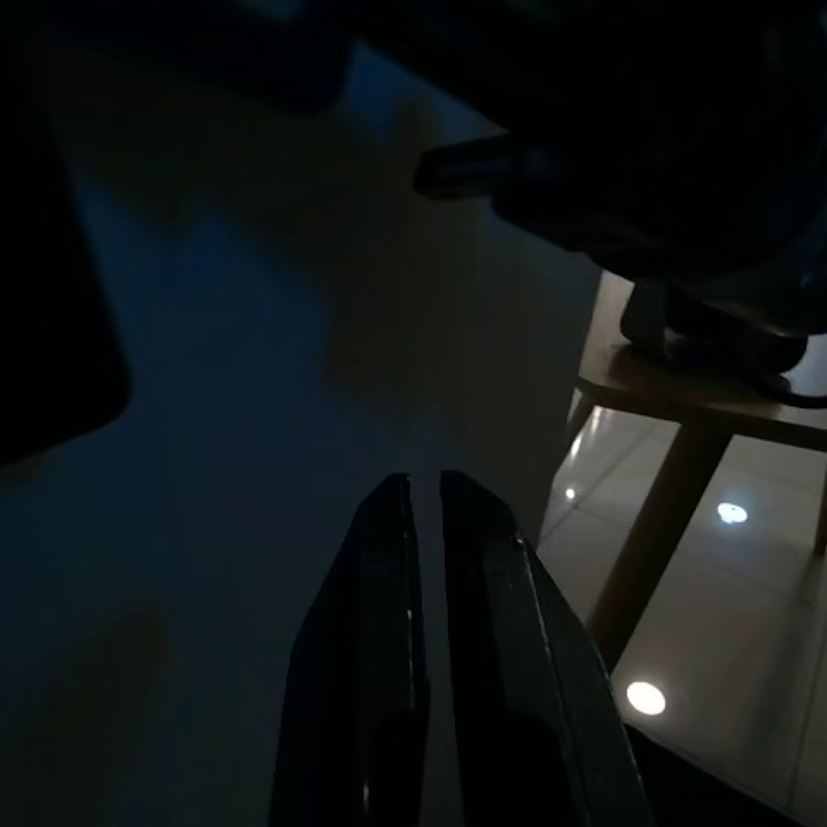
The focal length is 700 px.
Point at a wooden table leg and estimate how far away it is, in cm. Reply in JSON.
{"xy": [695, 452], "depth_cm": 69.5}
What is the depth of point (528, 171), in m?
0.152
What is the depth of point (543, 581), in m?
0.080
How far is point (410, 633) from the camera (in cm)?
7.7
